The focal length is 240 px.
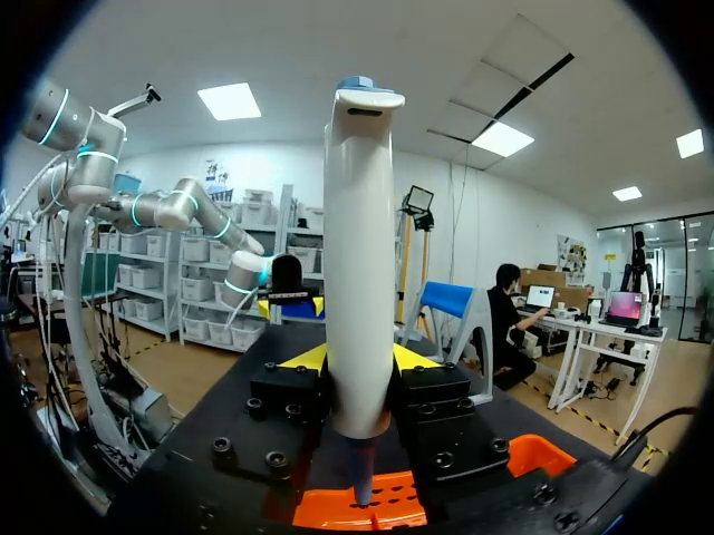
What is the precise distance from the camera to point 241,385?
440 millimetres

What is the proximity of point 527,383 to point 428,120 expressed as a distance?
2.898m

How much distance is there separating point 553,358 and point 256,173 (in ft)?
15.155

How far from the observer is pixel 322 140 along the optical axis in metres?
2.732

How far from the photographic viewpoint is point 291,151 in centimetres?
271.1

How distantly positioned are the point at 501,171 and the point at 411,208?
203.0 centimetres

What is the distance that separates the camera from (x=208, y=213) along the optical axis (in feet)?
2.311

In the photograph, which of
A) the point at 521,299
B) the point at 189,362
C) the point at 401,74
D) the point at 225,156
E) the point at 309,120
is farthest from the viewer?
the point at 225,156

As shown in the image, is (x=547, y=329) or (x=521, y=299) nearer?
(x=521, y=299)

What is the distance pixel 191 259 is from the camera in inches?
77.69

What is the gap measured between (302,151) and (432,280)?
2.335m

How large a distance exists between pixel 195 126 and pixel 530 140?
13.329 feet

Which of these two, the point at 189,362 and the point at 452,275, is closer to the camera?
the point at 189,362

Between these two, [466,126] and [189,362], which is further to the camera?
[466,126]

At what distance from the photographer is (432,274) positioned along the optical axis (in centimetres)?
287.0

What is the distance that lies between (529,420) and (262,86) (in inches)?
105.25

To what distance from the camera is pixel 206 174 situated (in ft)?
8.430

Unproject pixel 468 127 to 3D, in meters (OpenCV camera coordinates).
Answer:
(1.152, -1.448, 2.073)

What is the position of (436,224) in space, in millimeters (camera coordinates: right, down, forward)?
(962, -468, 2900)

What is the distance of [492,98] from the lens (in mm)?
1502

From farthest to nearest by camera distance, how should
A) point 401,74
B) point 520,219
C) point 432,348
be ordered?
point 520,219, point 401,74, point 432,348

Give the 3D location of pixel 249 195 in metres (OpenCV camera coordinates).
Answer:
(-1.175, -0.684, 2.201)

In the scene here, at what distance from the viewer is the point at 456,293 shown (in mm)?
495
